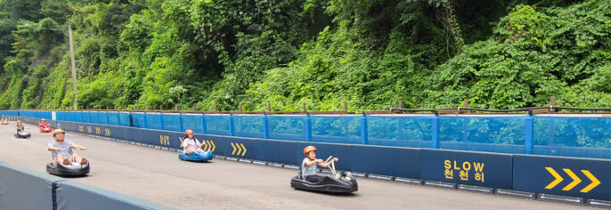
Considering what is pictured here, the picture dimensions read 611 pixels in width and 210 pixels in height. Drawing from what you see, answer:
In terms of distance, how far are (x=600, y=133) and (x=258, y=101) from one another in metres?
22.1

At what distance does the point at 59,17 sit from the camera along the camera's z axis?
3136 inches

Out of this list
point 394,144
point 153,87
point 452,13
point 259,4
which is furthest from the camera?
point 153,87

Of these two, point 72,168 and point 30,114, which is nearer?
point 72,168

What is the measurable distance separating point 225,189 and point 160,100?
27493 millimetres

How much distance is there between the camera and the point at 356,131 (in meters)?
15.5

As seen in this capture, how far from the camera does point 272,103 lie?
27.8m

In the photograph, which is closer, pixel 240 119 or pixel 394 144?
pixel 394 144

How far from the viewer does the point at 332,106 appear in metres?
24.1

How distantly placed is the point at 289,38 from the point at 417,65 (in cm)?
1217

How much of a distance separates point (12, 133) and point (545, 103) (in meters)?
36.8

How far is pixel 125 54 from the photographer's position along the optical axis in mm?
53966

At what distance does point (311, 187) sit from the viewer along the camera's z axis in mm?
11441

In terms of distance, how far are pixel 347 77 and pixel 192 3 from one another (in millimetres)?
15065

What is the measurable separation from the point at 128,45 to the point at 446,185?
151ft

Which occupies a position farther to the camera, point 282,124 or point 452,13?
point 452,13

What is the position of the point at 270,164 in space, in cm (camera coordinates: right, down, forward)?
(-124, 215, 1804)

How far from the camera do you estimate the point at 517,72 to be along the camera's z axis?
18075mm

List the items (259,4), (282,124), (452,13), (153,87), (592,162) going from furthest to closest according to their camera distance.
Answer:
(153,87) > (259,4) > (452,13) > (282,124) > (592,162)

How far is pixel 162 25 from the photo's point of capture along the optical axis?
44.8 m

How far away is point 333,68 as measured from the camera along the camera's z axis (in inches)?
1058

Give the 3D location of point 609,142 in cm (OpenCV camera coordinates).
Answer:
(621, 76, 939)

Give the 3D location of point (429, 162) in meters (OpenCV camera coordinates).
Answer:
(3.30, 1.52, 12.73)
